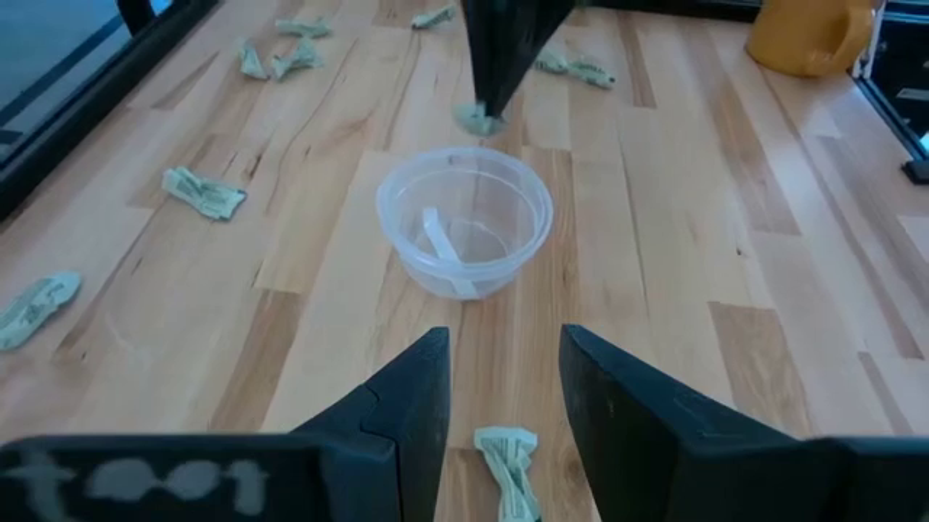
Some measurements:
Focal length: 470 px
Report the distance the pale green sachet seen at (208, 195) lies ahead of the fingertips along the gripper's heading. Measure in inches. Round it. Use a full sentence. The approach depth from the fingertips to the pale green sachet seen at (208, 195) is about 10 inches.
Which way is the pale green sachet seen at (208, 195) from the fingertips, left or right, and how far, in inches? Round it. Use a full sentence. The TCP must translate sideways to align with the pale green sachet seen at (208, 195), by 8 inches left.
